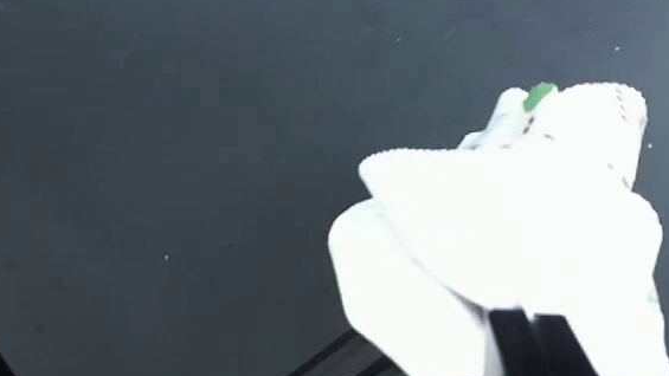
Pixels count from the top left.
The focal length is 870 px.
Q: How far are point (655, 138) and the cloth at (513, 220) from each other in inches? Roughly is fine. Don't use digits.
A: thirteen inches
Q: Point (270, 205): less than 9.9 inches from camera?
A: no
Q: Find the distance between the cloth at (513, 220) and the camera. I need it in inches. Roughly is fine. Don't use digits.
A: seven inches
Q: need distance point (165, 149) to point (87, 107)
I need it in inches. Roughly is fine. Don't use digits.
A: two inches
Q: the depth at point (401, 71) in inches? Roughly is fine. Don't use digits.
A: nineteen inches
Q: Depth estimate for point (655, 138), please. I need it in inches. Roughly is fine. Don't use digits.
A: nineteen inches
Q: From the camera, how far is point (165, 149) in inches? Roughly is fine. Don't use digits.
A: twenty inches
